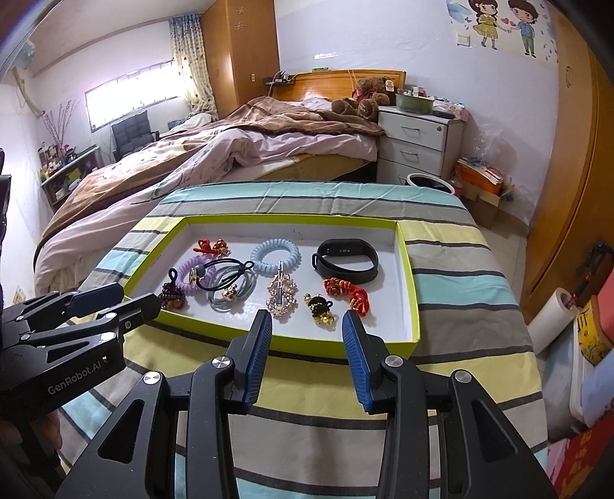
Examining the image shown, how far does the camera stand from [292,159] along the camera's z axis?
930 millimetres

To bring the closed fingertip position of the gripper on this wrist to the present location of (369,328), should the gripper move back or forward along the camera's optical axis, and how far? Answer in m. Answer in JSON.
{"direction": "forward", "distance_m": 0.058}

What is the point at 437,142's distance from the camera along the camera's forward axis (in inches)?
35.97

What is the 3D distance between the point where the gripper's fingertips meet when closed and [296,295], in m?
0.091

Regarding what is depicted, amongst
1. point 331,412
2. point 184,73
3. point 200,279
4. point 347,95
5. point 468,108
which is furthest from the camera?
point 184,73

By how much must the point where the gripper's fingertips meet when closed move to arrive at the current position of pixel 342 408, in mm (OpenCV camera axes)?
(25, 70, 11)

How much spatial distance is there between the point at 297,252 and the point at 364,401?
0.197 metres

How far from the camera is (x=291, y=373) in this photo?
16.5 centimetres

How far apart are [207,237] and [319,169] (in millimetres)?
842

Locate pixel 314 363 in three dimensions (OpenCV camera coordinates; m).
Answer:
(0.008, 0.081, 0.170)

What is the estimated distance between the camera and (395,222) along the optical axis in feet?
0.813

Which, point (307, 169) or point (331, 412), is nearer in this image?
point (331, 412)

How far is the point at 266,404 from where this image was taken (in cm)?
14.6

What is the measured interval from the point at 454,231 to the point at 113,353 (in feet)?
1.208

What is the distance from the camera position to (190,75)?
1916 millimetres

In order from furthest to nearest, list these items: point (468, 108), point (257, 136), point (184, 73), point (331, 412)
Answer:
point (184, 73) > point (468, 108) > point (257, 136) > point (331, 412)

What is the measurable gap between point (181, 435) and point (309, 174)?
1030mm

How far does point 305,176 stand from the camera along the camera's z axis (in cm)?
100.0

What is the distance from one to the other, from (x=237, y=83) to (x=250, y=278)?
2424 millimetres

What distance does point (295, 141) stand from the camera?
3.054 feet

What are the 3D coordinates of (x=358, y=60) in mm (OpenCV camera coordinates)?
(427, -1564, 1351)

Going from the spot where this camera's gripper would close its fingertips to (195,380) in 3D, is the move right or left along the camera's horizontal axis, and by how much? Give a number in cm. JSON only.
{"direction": "left", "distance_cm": 3.8}

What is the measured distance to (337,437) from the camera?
12.4 centimetres

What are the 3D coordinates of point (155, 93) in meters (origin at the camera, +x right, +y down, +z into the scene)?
(-1.775, -1.955, 1.863)

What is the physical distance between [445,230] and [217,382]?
1.050ft

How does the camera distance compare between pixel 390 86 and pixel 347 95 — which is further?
pixel 347 95

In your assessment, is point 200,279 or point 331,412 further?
point 200,279
